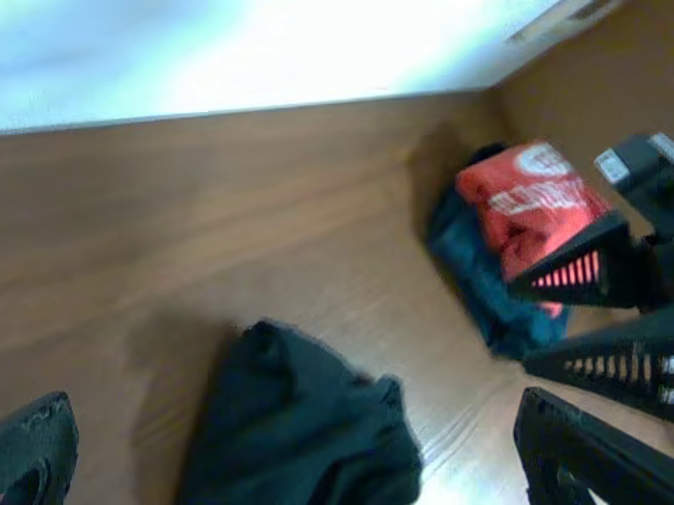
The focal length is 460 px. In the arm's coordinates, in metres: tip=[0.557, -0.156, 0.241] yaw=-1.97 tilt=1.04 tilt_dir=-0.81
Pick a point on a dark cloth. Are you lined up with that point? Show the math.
Dark cloth: at (302, 442)
Going straight down, the gripper lands at: (71, 451)
Gap right in the image ≈ 0.140 m
Gap up in the image ≈ 0.009 m
Image right, in the arm's axes = (cos(yaw), sin(yaw)) = (cos(-1.97), sin(-1.97)) = (-0.389, -0.921)
Image up, in the arm's axes = (-sin(yaw), cos(yaw)) = (0.921, -0.389)
Move = gap right * image right + gap up * image up = 0.140 * (-0.389, -0.921) + 0.009 * (0.921, -0.389) = (-0.046, -0.132) m
Target = tip + move = (0.557, -0.156) + (-0.046, -0.132) = (0.511, -0.288) m
Length of the move = sqrt((-0.046)^2 + (-0.132)^2) = 0.140 m
Lined up (within 0.02 m)? 0.140 >= 0.02, so no
